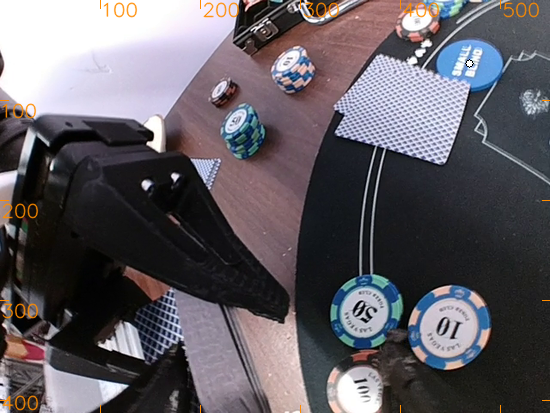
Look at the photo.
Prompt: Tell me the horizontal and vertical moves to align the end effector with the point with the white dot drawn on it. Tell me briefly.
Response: Correction is 12.7 centimeters to the right and 11.3 centimeters up.

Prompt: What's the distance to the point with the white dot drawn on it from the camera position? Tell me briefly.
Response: I'd say 15.3 centimeters.

